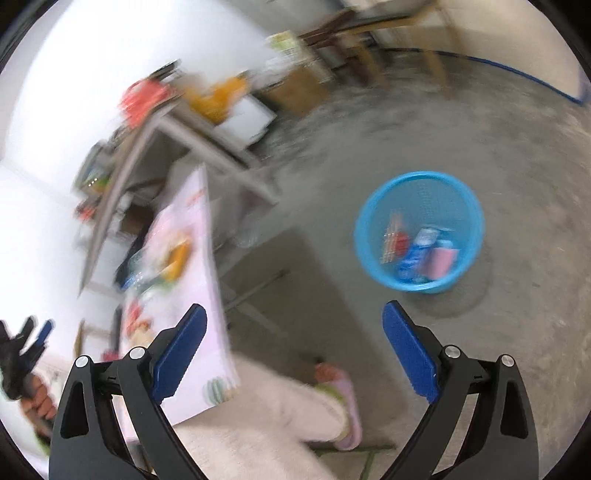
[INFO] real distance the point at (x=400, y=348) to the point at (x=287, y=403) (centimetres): 35.0
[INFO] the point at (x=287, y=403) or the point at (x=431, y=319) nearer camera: point at (x=287, y=403)
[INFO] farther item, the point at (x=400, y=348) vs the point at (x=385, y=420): point at (x=385, y=420)
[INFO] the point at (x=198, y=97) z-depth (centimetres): 135.0
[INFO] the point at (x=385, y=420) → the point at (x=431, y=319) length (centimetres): 28.1
